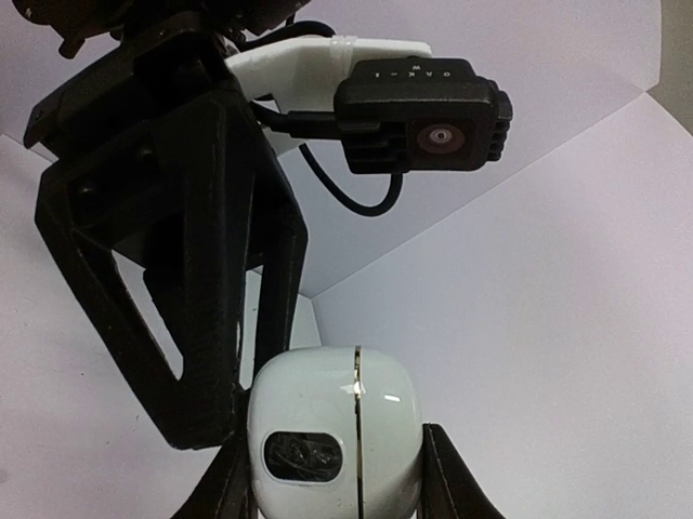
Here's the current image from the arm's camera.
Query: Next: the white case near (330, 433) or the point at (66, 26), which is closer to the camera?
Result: the white case near (330, 433)
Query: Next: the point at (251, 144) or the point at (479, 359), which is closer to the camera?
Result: the point at (251, 144)
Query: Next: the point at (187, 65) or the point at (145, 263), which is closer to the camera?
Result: the point at (187, 65)
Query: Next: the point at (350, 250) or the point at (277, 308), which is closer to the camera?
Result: the point at (277, 308)
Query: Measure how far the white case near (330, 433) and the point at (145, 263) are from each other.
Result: roughly 9.8 centimeters
